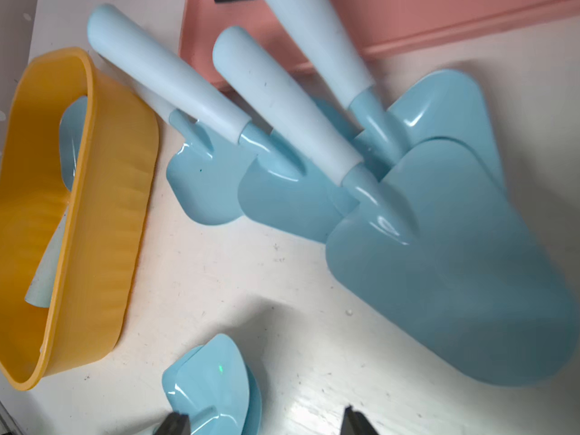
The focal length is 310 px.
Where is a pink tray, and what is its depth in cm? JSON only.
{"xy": [394, 16], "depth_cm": 15.5}
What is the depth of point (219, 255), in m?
0.21
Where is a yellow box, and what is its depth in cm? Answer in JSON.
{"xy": [93, 307], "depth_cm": 23.5}
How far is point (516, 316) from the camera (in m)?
0.10
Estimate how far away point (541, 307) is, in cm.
10.0
